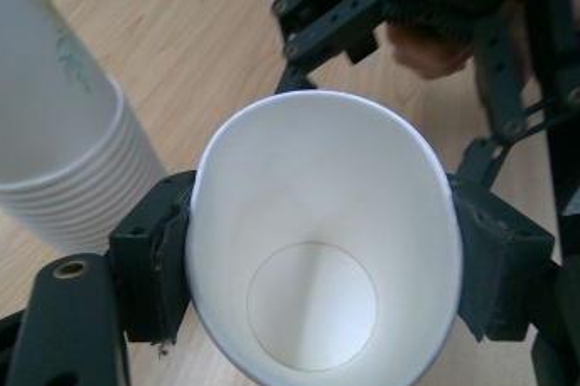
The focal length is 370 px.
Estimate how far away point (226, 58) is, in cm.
33.4
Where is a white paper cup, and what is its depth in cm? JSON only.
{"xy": [324, 240], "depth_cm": 13.1}
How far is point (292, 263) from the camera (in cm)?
12.9
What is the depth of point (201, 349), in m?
0.20
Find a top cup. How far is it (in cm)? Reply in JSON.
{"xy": [24, 93], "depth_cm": 11.9}
